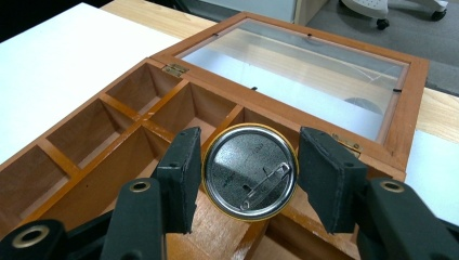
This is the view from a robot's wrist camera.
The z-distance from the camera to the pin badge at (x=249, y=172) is 9 centimetres.
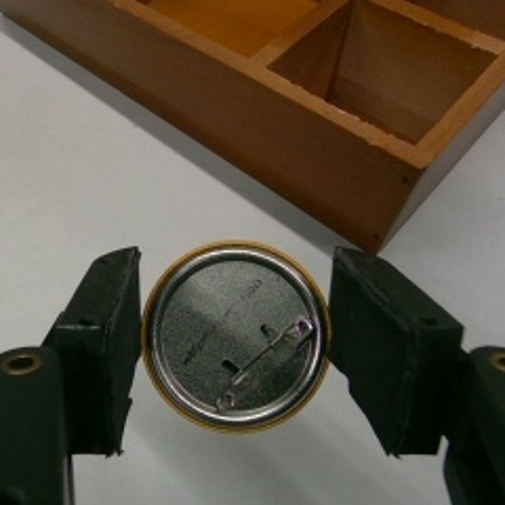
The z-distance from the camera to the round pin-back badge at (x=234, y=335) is 9 centimetres.
